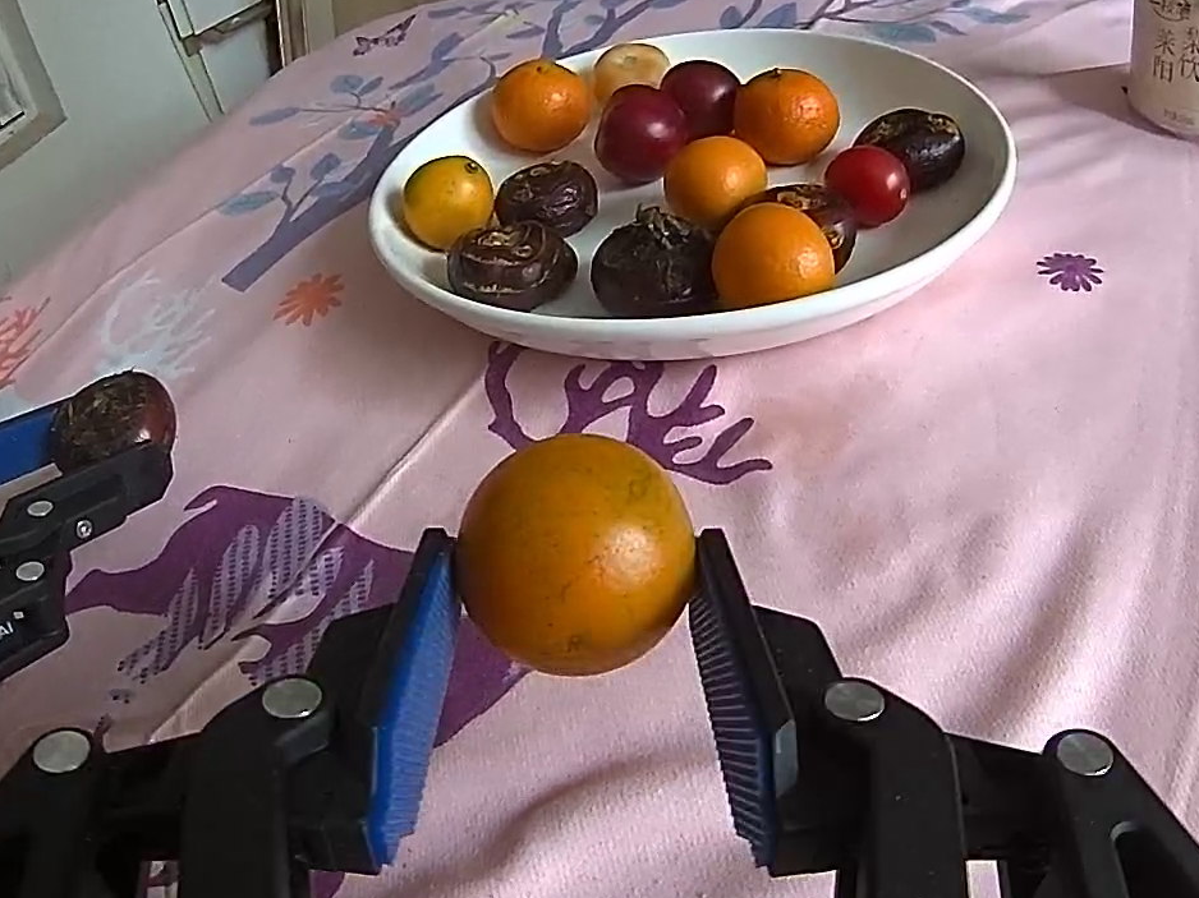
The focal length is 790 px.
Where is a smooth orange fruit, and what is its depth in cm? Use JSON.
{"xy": [574, 540], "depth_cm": 10.5}
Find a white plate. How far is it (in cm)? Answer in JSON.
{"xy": [873, 79], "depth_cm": 33.9}
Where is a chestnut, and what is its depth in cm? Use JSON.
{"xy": [518, 263], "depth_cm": 25.9}
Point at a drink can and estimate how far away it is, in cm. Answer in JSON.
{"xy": [1185, 79], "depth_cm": 27.8}
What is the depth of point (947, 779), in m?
0.061
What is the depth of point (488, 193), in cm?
30.1
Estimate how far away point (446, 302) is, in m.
0.239
